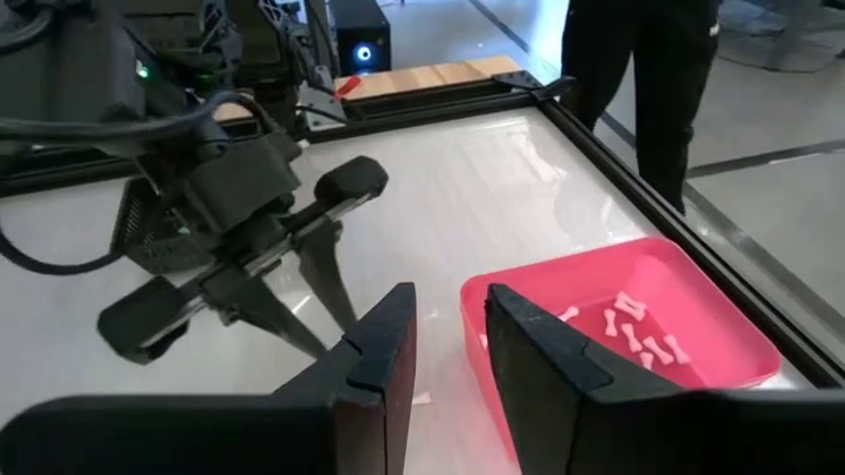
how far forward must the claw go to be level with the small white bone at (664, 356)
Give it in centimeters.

The small white bone at (664, 356): 18.6 centimeters.

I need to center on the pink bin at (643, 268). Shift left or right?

Right, no doubt.

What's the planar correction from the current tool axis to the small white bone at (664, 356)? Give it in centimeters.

Move 18.1 centimeters right and 15.2 centimeters down.

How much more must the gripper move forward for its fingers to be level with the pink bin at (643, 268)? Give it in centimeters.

That'd be 23.7 centimeters.

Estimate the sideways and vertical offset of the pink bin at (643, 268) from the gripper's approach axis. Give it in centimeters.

It's 17.9 centimeters right and 9.9 centimeters down in the gripper's frame.

